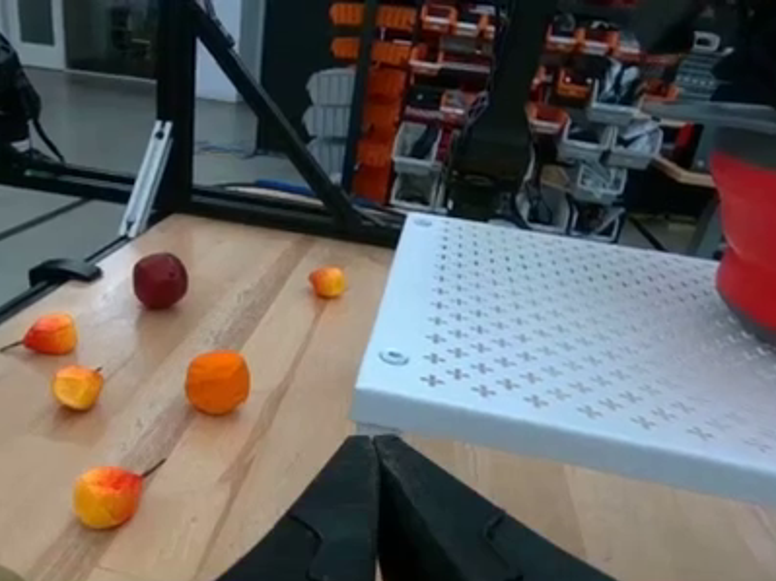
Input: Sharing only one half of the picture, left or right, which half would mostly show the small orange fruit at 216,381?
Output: left
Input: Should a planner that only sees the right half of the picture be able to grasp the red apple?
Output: no
